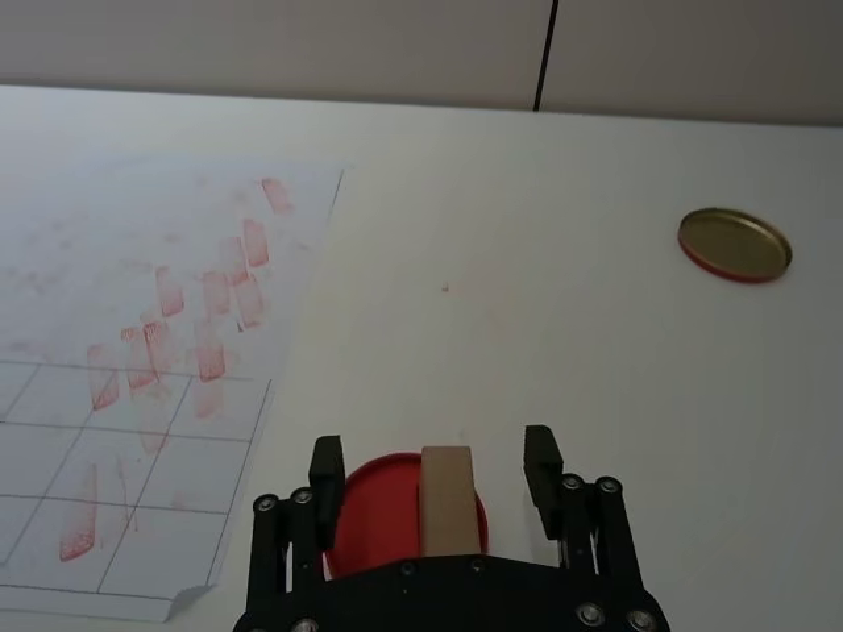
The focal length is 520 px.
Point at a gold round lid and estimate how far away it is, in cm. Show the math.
Position in the image: (734, 242)
Edge pixels: (679, 226), (790, 263)
Size in pixels = √((790 - 679)² + (263 - 226)²) = 117 px
Real size ≈ 6.6 cm
Distance = focal length × real size / size in pixels = 520 × 6.6 / 117 = 29.3 cm
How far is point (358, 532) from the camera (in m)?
0.202
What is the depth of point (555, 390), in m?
0.256
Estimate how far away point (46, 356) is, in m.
0.265
